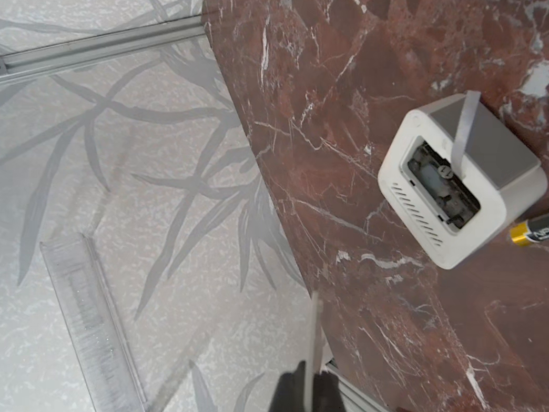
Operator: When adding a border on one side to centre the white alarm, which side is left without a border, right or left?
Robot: Left
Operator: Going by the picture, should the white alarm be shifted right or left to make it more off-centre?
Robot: Right
